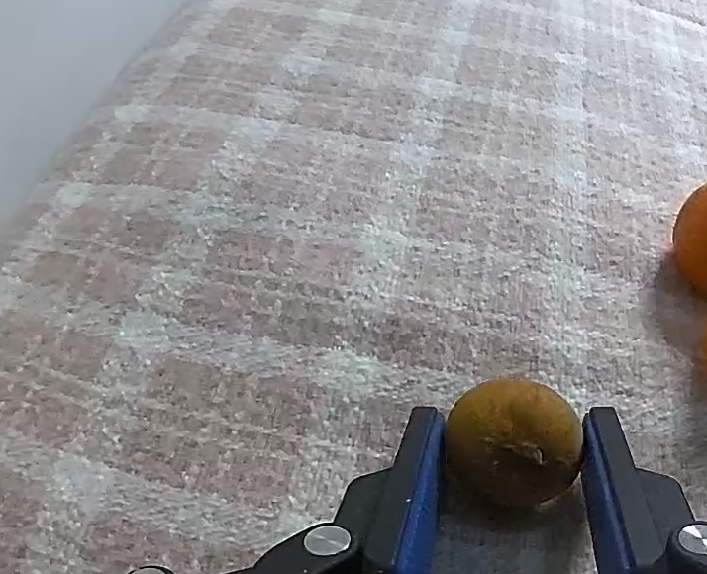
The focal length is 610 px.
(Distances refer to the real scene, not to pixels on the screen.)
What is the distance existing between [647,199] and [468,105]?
0.225 feet

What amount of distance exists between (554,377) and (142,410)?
0.310 feet

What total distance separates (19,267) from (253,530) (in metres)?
0.10

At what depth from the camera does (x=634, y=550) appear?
0.234ft

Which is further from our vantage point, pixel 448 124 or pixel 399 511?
pixel 448 124

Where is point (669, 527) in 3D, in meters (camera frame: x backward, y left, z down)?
(-0.075, -0.044, 0.036)

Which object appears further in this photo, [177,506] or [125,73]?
[125,73]

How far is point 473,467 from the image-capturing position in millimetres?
109

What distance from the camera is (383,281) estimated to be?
0.15 metres

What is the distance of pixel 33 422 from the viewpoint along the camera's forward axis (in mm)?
126

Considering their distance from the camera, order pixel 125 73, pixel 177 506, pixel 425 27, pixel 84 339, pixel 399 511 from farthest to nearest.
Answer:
pixel 425 27, pixel 125 73, pixel 84 339, pixel 177 506, pixel 399 511

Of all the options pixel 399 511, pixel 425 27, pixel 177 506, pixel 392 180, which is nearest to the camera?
pixel 399 511

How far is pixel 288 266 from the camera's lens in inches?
6.07

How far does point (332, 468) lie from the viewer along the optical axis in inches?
4.81

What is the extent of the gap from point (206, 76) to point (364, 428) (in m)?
0.14

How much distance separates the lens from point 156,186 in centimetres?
17.2

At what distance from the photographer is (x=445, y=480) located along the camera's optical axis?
0.12 m

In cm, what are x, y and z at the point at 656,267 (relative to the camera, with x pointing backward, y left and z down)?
(-15.7, -8.5, -0.5)

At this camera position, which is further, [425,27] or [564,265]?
[425,27]

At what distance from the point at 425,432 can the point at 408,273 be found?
5.2 cm

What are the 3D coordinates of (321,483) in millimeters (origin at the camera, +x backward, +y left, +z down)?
(-120, 8, 39)

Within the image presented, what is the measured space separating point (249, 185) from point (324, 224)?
0.089ft

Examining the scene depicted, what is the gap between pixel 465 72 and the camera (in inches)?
8.39
